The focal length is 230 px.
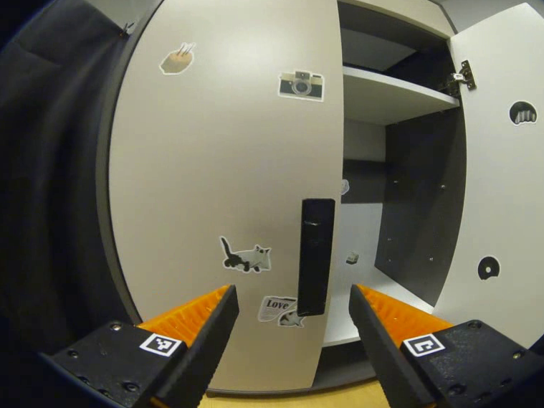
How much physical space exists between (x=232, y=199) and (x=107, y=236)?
6.05 inches

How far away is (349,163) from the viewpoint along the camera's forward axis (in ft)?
1.721

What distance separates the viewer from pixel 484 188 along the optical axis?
23.7 cm

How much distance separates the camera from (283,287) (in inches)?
9.49

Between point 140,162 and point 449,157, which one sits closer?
point 140,162

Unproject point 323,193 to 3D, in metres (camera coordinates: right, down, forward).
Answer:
(0.052, -0.011, 0.226)

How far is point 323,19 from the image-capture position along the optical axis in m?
0.189

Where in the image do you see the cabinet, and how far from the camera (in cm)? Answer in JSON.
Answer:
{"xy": [166, 178], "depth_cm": 20.9}

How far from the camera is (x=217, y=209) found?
21.9 cm

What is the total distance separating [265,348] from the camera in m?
0.258

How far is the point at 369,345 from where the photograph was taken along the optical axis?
8.9cm

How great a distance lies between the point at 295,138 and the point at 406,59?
445 millimetres

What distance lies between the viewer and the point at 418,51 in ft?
1.006

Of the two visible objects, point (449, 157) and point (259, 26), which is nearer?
point (259, 26)

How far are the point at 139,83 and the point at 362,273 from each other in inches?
25.10

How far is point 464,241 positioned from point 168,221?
429mm

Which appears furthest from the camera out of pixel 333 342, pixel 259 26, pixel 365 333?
pixel 333 342

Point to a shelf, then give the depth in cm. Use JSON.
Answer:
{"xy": [388, 96], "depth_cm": 29.9}

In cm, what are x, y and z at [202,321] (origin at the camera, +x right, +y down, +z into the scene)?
(-3.8, 7.1, 10.3)
